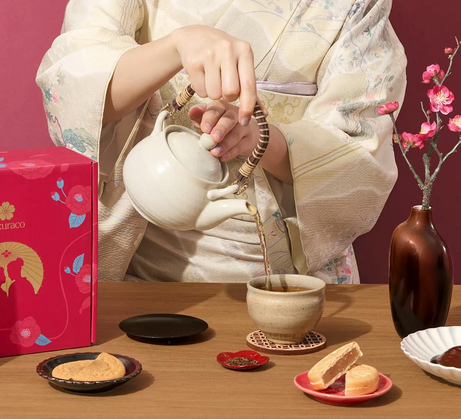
distance camera the white ceramic teapot located at (186, 175)
Use cm.

~111.1 centimetres.

Estimate the camera's range to the wooden lattice coaster located at (286, 349). Use cm.

~112.6 centimetres.

Could you estimate how far point (200, 193) is from the camera, in cm?

~112.1 centimetres.

What's the z-distance of the dark ceramic plate located at (87, 385) from the camera, in cm?

~99.1 centimetres.

the depth at the ceramic tea cup located at (286, 306), in cm?

~111.9 centimetres.

Is it more than 160 centimetres from the camera to the brown ceramic vase located at (419, 274)?

Nope.

i need the depth for the pink plate located at (339, 390)
Use cm.

~101.5 centimetres.

So how far away from us is point (150, 357) in this picture, in cm?

~111.2 centimetres.

